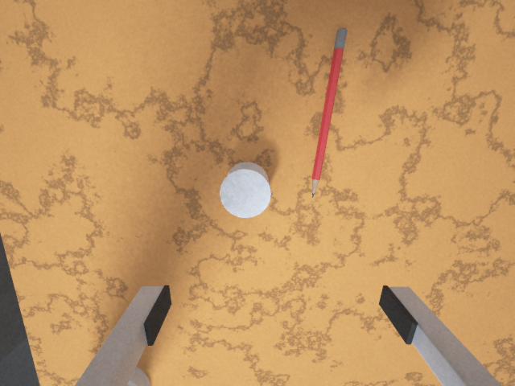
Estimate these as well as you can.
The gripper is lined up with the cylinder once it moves 0.016 m to the left and 0.010 m up.
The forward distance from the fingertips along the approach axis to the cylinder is 0.107 m.
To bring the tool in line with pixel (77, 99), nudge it left.
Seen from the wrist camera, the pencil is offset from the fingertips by 0.059 m to the right.
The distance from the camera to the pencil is 0.197 m.
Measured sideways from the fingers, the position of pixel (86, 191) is 0.184 m to the left.
